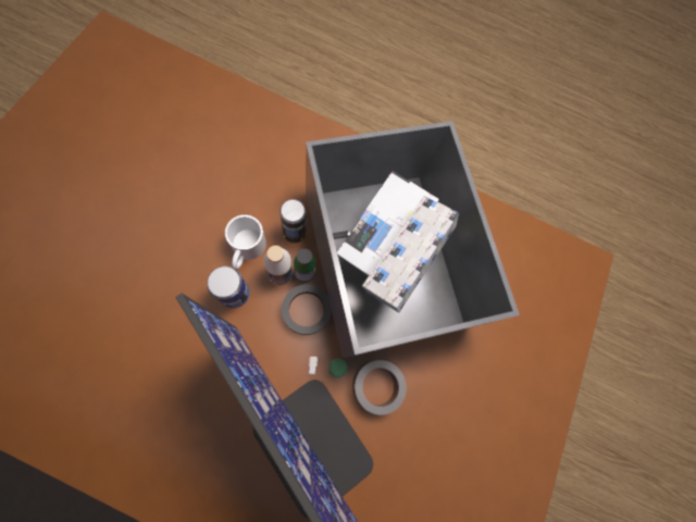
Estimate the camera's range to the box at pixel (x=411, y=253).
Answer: 68.0cm
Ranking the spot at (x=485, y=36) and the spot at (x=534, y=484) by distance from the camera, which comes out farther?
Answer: The spot at (x=485, y=36)
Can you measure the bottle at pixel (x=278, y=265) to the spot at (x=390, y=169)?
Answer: 35.7cm
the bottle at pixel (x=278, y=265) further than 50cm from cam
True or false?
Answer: True
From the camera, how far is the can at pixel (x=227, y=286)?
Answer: 73.0cm
